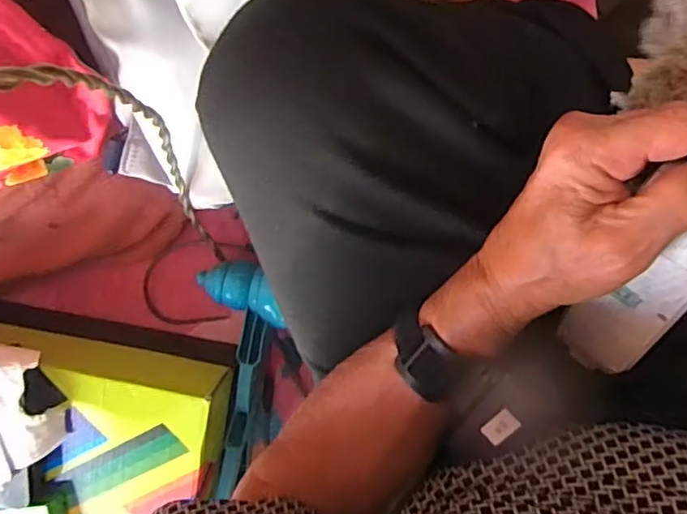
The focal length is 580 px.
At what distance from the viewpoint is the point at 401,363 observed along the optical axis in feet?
1.134

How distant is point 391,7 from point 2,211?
377mm

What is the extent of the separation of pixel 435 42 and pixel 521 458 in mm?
245

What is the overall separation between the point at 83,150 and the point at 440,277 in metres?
0.303

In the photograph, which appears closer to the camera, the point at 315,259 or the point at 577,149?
the point at 577,149

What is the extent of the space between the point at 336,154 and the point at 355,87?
3.8 cm

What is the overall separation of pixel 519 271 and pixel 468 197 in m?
0.061

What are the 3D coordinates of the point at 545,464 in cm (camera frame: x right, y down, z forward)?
(11.6, 11.6, 33.8)

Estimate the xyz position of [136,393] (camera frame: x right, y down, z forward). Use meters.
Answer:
(-0.162, 0.105, 0.485)

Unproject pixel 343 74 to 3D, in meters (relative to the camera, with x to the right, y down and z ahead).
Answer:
(0.000, -0.097, 0.297)

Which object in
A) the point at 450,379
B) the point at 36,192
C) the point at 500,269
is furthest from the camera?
the point at 36,192

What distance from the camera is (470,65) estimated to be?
0.324 meters

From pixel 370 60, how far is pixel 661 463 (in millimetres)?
271

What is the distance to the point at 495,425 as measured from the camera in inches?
13.12

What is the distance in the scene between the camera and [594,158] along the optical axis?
0.256 metres

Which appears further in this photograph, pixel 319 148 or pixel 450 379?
pixel 450 379

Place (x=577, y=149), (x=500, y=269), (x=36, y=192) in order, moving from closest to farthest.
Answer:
(x=577, y=149), (x=500, y=269), (x=36, y=192)

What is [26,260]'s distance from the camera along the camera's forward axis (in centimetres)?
56.8

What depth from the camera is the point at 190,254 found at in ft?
1.807

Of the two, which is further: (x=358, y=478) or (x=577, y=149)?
(x=358, y=478)

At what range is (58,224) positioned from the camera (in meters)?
0.524

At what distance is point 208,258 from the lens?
1.809 feet

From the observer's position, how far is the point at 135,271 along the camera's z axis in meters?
0.568
